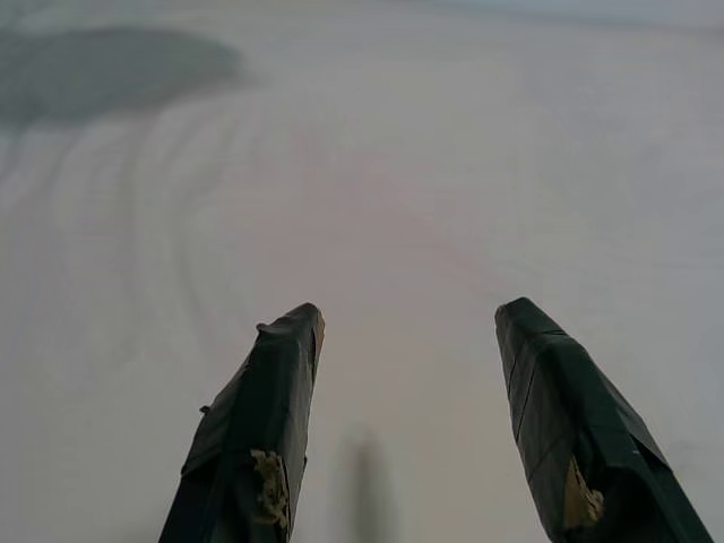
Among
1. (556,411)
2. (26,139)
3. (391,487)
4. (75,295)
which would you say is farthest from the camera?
(26,139)

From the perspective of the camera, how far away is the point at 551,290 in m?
0.292

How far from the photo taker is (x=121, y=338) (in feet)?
0.834

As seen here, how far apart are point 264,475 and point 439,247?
0.262 metres

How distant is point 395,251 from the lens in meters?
0.309

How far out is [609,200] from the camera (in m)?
0.373

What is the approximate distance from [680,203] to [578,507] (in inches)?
15.63

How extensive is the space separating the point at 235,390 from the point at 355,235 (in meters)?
0.249

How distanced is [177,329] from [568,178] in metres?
0.329

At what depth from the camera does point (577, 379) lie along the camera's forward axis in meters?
0.073

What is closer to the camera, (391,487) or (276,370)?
(276,370)

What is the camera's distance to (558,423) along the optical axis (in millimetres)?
72

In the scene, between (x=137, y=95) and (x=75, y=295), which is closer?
(x=75, y=295)

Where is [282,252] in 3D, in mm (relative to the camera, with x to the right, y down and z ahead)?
(-54, -9, 302)

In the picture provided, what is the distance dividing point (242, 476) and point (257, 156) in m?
0.347

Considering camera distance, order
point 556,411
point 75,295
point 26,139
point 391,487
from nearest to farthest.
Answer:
point 556,411 < point 391,487 < point 75,295 < point 26,139

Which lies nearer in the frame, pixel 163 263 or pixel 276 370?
pixel 276 370

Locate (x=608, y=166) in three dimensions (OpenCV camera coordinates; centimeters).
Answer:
(21.8, -8.9, 41.2)

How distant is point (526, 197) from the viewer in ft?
1.199

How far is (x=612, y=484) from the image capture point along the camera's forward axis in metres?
0.062

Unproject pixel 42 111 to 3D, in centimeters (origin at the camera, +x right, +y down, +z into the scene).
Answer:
(-29.4, -14.1, 41.6)

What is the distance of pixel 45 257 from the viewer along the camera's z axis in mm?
294
